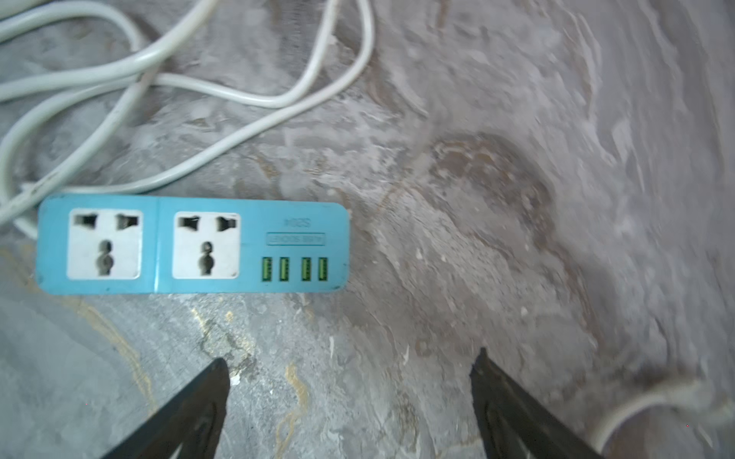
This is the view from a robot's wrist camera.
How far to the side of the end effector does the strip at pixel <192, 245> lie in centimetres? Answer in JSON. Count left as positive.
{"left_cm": 8.9}

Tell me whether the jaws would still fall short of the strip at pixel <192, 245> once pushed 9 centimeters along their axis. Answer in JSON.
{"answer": false}

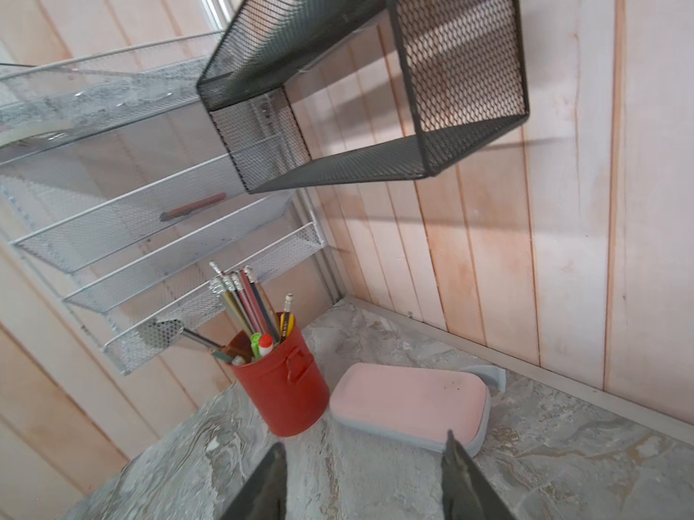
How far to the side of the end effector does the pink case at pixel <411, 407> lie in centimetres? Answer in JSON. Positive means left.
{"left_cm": -4.3}

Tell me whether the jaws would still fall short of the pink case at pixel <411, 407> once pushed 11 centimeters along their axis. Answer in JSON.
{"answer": true}

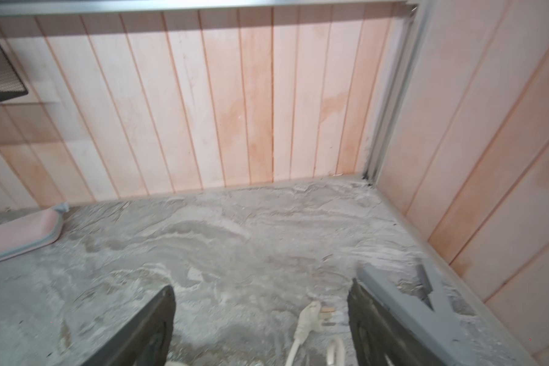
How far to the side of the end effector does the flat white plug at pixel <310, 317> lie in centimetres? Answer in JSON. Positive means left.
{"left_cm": -6.6}

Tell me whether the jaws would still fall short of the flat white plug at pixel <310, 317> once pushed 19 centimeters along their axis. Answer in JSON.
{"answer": false}

